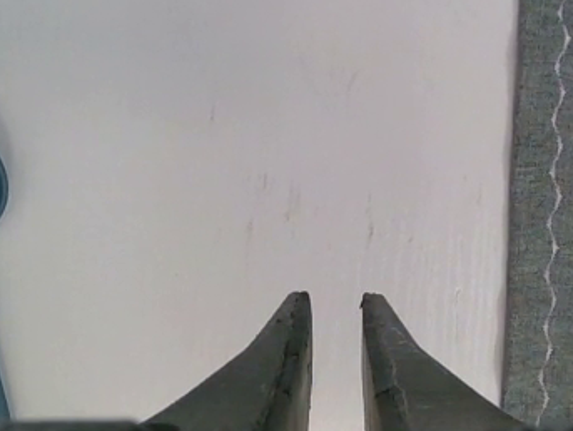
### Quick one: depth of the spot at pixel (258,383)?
~3.6 inches

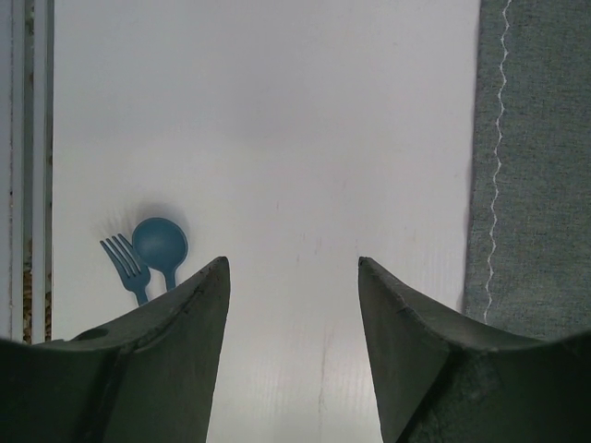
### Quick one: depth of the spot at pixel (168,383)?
~3.1 inches

